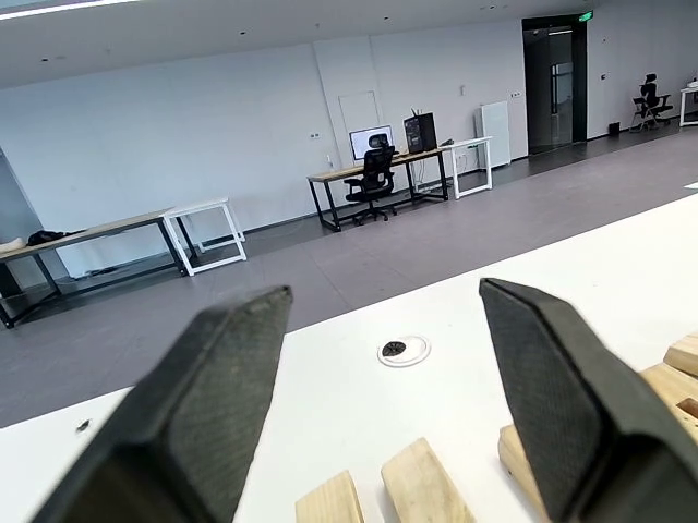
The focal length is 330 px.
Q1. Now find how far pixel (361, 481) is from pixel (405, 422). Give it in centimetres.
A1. 6.2 centimeters

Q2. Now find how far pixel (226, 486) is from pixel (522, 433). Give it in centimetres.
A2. 6.5 centimeters

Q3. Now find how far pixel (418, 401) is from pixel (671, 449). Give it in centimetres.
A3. 26.8 centimeters

